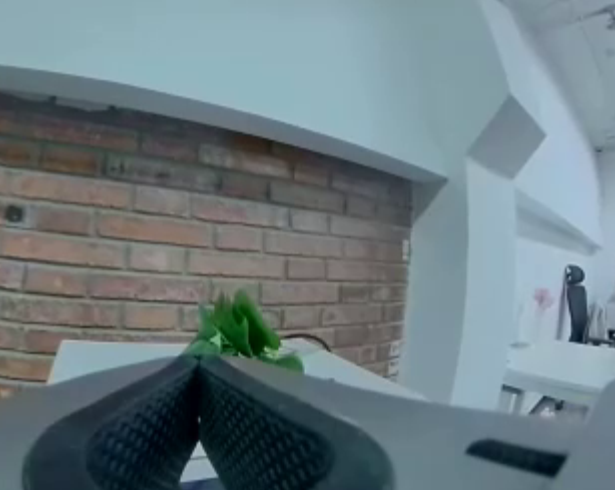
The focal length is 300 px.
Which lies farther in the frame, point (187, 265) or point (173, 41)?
point (187, 265)

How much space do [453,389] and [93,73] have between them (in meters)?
1.102

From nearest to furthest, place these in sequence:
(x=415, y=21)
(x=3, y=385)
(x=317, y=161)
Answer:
(x=3, y=385) < (x=317, y=161) < (x=415, y=21)

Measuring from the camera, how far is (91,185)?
43.8 centimetres

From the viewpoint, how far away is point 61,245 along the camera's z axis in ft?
1.338

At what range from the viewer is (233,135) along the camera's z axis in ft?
2.024

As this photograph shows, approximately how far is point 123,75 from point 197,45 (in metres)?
0.148

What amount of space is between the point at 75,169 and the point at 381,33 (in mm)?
845

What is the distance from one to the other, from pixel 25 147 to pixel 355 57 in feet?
2.457

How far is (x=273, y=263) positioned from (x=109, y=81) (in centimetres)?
49.6

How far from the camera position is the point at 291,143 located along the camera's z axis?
2.096 ft

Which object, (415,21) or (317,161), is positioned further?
(415,21)

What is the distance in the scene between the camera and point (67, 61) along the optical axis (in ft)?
0.976

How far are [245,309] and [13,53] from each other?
0.498m

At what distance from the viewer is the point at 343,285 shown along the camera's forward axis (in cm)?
82.0

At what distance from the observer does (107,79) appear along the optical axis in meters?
0.339

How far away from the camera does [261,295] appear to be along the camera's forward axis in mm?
669

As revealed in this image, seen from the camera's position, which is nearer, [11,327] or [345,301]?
[11,327]

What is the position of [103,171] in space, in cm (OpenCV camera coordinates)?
(-36.4, -13.4, 45.0)

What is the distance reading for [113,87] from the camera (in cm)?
36.0

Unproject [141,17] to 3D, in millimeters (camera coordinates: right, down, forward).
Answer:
(-248, -385, 364)

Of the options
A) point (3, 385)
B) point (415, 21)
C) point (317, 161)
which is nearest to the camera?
point (3, 385)

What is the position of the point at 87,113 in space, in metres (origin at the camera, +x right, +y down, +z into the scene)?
(-0.393, -0.248, 0.421)
